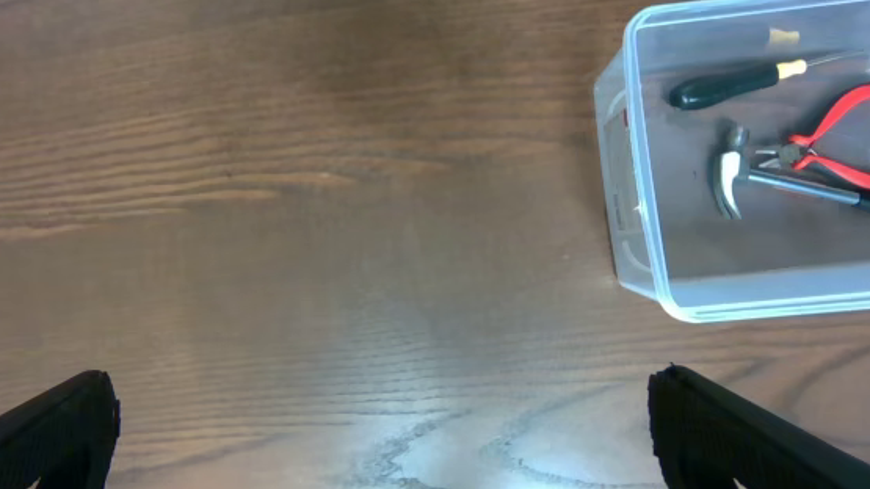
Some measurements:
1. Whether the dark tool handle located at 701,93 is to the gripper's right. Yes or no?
Yes.
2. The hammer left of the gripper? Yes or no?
No.
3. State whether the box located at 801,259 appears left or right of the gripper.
Going by the photo, right.
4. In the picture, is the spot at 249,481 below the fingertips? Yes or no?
Yes.
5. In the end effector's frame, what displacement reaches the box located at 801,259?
Move the gripper 30.0 cm right, 12.6 cm down and 25.6 cm forward.
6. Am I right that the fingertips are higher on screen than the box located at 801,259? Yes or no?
No.
